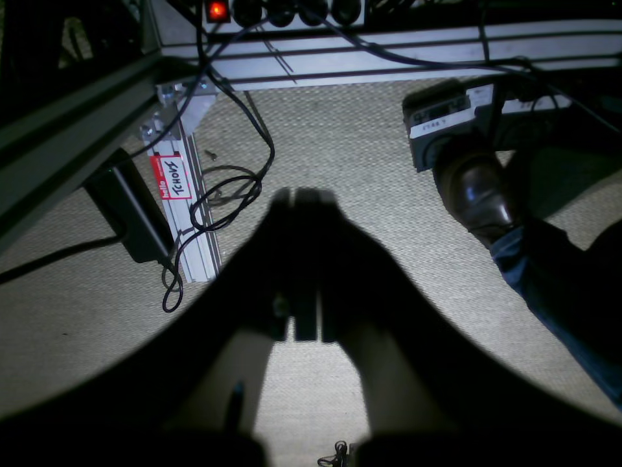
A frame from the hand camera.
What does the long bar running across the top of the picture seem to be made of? It seems to be made of metal, probably aluminium.
What's the distance from my viewpoint to the silver aluminium rail at 181,207? Round it. Around 59 centimeters.
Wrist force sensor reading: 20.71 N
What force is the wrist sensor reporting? The wrist sensor is reporting 20.71 N.
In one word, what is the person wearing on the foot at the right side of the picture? Shoe
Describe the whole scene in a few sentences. The camera looks down at a greyish carpet-like floor framed by metal bars along the top and left, with loose black cables hanging on the left. A person's leg and foot come in from the right beside some dark equipment with white labels. A dark, blurry gripper fills the lower middle of the view.
